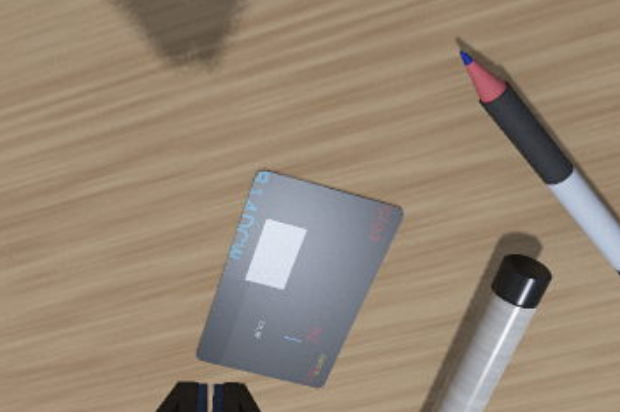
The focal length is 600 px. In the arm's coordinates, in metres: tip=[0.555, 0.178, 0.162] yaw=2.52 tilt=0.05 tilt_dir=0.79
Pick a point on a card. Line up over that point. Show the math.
Card: pixel (295, 279)
Spot straight below the gripper: (225, 207)
Offset right in the picture ≈ 0.026 m
Offset up in the picture ≈ -0.029 m
Picture right, in the arm's axes = (cos(yaw), sin(yaw)) = (cos(2.52), sin(2.52)) = (-0.813, 0.582)
Picture up, in the arm's axes = (-sin(yaw), cos(yaw)) = (-0.582, -0.813)
Move = offset right × picture right + offset up × picture up = 0.026 × (-0.813, 0.582) + (-0.029) × (-0.582, -0.813) = (-0.004, 0.039) m
Target = tip + move = (0.555, 0.178) + (-0.004, 0.039) = (0.551, 0.217) m
Length of the move = √((-0.004)² + 0.039²) = 0.039 m
Lined up already (within 0.02 m)? 0.039 ≥ 0.02, so no
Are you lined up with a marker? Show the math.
Marker: pixel (480, 365)
Spot straight below the gripper: (225, 207)
Offset right in the picture ≈ 0.094 m
Offset up in the picture ≈ -0.056 m
Picture right, in the arm's axes = (cos(yaw), sin(yaw)) = (cos(2.52), sin(2.52)) = (-0.813, 0.582)
Picture up, in the arm's axes = (-sin(yaw), cos(yaw)) = (-0.582, -0.813)
Move = offset right × picture right + offset up × picture up = 0.094 × (-0.813, 0.582) + (-0.056) × (-0.582, -0.813) = (-0.044, 0.100) m
Target = tip + move = (0.555, 0.178) + (-0.044, 0.100) = (0.511, 0.278) m
Length of the move = √((-0.044)² + 0.100²) = 0.109 m
Lined up (within 0.02 m)? 0.109 ≥ 0.02, so no
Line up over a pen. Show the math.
Pen: pixel (564, 181)
Spot straight below the gripper: (225, 207)
Offset right in the picture ≈ 0.109 m
Offset up in the picture ≈ 0.016 m
Picture right, in the arm's axes = (cos(yaw), sin(yaw)) = (cos(2.52), sin(2.52)) = (-0.813, 0.582)
Picture up, in the arm's axes = (-sin(yaw), cos(yaw)) = (-0.582, -0.813)
Move = offset right × picture right + offset up × picture up = 0.109 × (-0.813, 0.582) + 0.016 × (-0.582, -0.813) = (-0.098, 0.050) m
Target = tip + move = (0.555, 0.178) + (-0.098, 0.050) = (0.457, 0.228) m
Length of the move = √((-0.098)² + 0.050²) = 0.110 m
Lined up already (within 0.02 m)? 0.110 ≥ 0.02, so no
